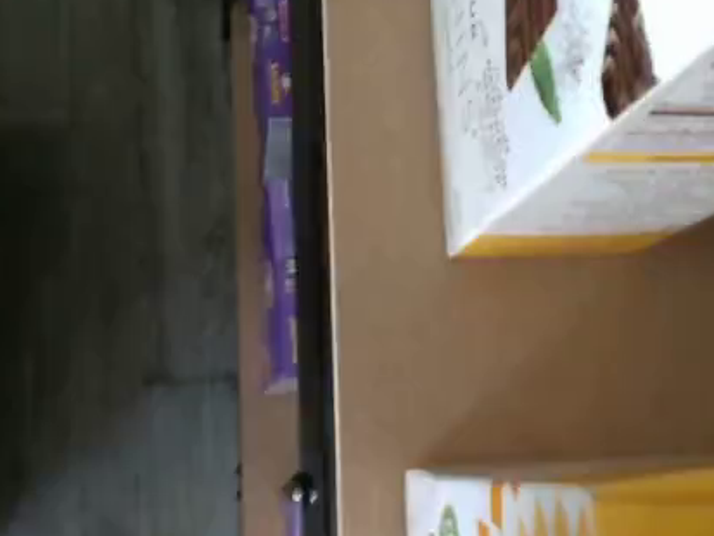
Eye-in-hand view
**Which is nearest the camera out of the surface at <633, 191> and the surface at <624, 355>?
Options: the surface at <624, 355> | the surface at <633, 191>**
the surface at <633, 191>

**Which is nearer in depth, the tan board @ <388, 294> or the surface at <605, 521>?
Options: the surface at <605, 521> | the tan board @ <388, 294>**
the surface at <605, 521>

**From where this photo was taken, how far away is the surface at <650, 268>?
Options: 12.5 centimeters | 26.7 centimeters | 57.2 centimeters**
26.7 centimeters

**Say the depth of the surface at <694, 268>.
Options: 26.9 centimeters | 18.5 centimeters**
26.9 centimeters

**How far is the tan board @ <388, 294> away from the surface at <605, 521>?
Options: 14.2 centimeters | 28.7 centimeters**
14.2 centimeters

**Can you measure the surface at <624, 355> to the surface at <415, 479>?
Options: 9.4 centimeters | 6.6 centimeters**
6.6 centimeters

**Figure out the depth difference between the surface at <192, 422> and the closer surface at <415, 479>
Options: 120.9 centimeters | 203.6 centimeters | 42.6 centimeters | 71.8 centimeters**
71.8 centimeters

